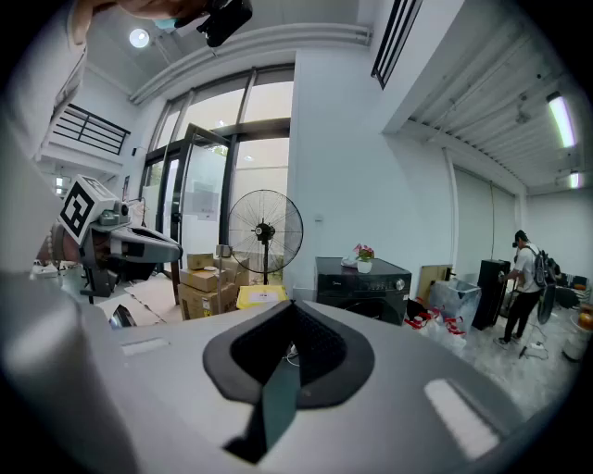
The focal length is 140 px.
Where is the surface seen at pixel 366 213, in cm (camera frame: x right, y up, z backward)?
(77.4, 21.1, -141.9)

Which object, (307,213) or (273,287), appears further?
(307,213)

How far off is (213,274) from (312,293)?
0.963 m

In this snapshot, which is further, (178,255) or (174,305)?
(174,305)

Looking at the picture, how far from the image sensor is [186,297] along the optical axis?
1073mm

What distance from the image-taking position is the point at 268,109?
1786mm

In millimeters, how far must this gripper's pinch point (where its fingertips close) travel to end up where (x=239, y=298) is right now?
1030

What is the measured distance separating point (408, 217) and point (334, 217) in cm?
89.4

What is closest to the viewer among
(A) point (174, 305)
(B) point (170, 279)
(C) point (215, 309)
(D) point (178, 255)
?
(D) point (178, 255)

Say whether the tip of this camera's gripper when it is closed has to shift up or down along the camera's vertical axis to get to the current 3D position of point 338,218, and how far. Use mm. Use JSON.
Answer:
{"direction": "up", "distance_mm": 212}

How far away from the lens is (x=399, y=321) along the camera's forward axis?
685mm

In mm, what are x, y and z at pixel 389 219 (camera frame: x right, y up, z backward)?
(1052, 144, -1386)

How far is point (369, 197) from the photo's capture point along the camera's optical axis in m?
1.410

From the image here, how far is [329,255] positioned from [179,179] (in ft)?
6.560

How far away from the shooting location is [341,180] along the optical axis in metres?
1.441

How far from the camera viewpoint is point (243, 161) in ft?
6.311

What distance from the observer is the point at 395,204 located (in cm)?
137.3

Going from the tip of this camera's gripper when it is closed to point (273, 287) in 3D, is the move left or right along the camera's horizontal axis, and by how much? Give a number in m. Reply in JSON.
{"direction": "left", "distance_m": 0.184}

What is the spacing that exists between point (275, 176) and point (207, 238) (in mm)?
1285

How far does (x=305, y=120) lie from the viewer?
145.9 cm

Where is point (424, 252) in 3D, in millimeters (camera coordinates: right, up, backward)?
(1570, -237, -1330)

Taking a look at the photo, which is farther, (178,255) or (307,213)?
(307,213)

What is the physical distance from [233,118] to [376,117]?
2.172 meters

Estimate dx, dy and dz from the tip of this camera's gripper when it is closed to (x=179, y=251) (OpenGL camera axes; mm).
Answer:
(-156, 27, -56)

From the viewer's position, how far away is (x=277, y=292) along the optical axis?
3.623ft

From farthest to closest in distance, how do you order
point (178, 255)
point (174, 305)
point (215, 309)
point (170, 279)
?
point (170, 279) → point (174, 305) → point (215, 309) → point (178, 255)

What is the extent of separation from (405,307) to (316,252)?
38.43 inches
